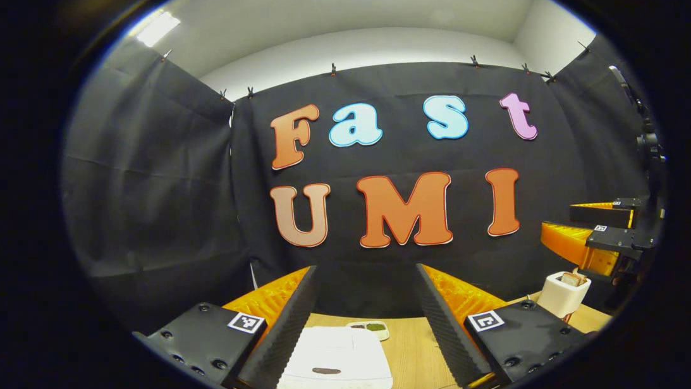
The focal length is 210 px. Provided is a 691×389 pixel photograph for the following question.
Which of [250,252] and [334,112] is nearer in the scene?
[334,112]

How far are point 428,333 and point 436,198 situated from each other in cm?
59.3

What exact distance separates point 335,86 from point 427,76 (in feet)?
1.628

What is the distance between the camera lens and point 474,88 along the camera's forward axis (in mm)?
689

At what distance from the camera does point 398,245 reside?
75.1 cm

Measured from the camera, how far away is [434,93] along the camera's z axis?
771 mm

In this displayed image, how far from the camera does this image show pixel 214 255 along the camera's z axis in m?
0.794

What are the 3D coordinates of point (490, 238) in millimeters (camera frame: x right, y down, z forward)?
(553, 200, 619)

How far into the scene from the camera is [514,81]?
1.830 ft

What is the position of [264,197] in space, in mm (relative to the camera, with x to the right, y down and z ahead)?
(-455, 19, 1070)

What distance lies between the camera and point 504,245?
22.89 inches

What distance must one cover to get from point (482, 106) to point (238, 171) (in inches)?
52.89

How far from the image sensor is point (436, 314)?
3.37 inches

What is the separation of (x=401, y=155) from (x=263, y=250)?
0.931m

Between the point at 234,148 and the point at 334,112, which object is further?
the point at 234,148

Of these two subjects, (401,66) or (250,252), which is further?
(250,252)

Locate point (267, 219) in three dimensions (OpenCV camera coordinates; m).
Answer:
(-0.443, 0.163, 1.071)

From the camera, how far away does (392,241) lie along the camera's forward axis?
0.760 m

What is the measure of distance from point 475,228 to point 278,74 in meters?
1.591

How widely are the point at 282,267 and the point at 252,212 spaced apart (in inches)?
15.48

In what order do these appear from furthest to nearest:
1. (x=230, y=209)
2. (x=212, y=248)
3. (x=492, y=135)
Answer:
(x=230, y=209) → (x=212, y=248) → (x=492, y=135)

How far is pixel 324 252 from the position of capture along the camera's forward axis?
0.894 m

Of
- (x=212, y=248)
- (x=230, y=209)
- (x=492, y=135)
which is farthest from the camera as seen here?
(x=230, y=209)
